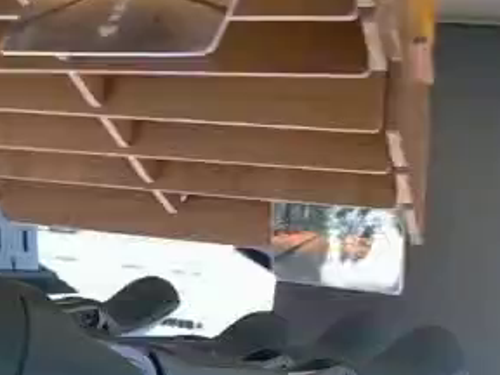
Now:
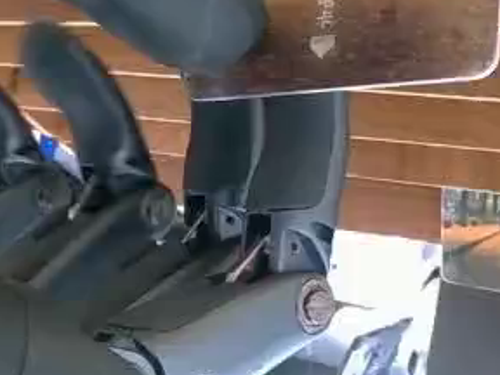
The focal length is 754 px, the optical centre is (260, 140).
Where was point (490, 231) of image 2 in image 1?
[307, 237]
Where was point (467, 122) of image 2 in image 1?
[271, 146]
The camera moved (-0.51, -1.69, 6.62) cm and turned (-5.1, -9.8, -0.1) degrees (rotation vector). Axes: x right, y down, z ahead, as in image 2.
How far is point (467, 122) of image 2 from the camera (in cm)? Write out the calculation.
Same point in image 1: (271, 146)
Lens distortion: small
Without the rotation = (271, 146) rotated by (5.1, 9.8, 0.1) degrees = (402, 78)
Disparity in x = 402 - 467 = -65 px
Pixels from centre = 402 - 260 = 142 px
Depth = (focal length * move right - pixels from centre * move ahead) / disparity = (754 * (-0.51) - 142 * 6.62) / (-65) = (-384.54 - 940.04) / (-65) = -1324.58 / (-65) = 20.4 cm
